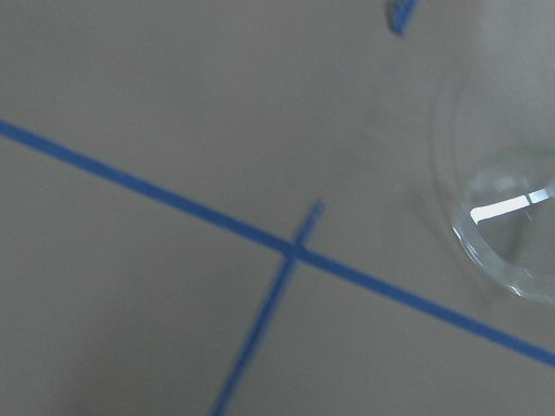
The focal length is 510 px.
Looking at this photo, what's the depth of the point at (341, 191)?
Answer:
Around 35.7 cm.
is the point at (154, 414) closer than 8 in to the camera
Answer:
No.
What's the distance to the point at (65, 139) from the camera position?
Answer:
Around 34.3 cm.
